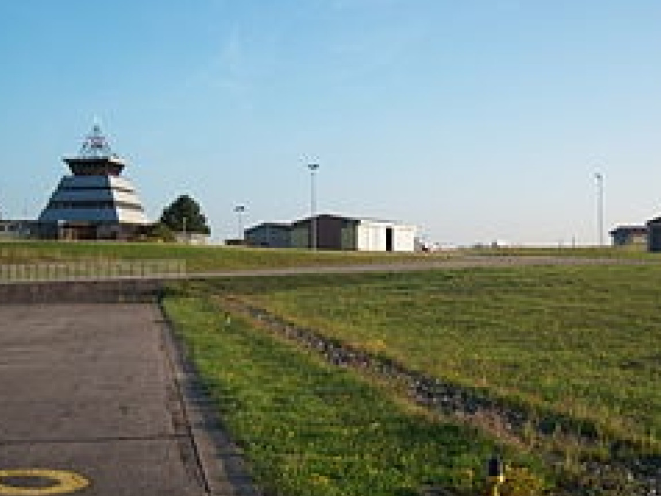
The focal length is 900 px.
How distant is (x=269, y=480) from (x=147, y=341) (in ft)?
44.7

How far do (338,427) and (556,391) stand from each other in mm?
3714

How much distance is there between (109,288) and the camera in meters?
40.9

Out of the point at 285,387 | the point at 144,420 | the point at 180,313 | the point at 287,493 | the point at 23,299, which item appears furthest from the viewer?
the point at 23,299

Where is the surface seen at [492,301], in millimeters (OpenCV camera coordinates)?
(5025, 1658, 28069)

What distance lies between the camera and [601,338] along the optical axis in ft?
58.7

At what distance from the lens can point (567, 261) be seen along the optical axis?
188 ft

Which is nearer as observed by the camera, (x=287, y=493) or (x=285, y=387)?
(x=287, y=493)

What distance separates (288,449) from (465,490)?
2.06 meters

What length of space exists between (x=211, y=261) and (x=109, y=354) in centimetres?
4184

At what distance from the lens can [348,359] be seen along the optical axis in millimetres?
15677

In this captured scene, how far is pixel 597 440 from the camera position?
8.55 meters

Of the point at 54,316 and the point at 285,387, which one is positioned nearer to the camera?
the point at 285,387

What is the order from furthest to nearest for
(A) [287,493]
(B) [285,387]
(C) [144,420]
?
(B) [285,387], (C) [144,420], (A) [287,493]

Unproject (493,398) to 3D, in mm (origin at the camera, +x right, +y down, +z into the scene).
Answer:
(1991, 1837, 11008)

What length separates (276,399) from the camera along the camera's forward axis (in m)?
11.0

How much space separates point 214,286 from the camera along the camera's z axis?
41.9 meters

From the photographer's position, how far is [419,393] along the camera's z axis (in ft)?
38.6

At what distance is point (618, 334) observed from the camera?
1841 cm

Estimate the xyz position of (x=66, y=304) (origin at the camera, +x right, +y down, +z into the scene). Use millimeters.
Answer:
(-11238, 2395, 38540)

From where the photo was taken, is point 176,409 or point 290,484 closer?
point 290,484

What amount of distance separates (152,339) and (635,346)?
10497mm

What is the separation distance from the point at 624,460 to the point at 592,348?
352 inches
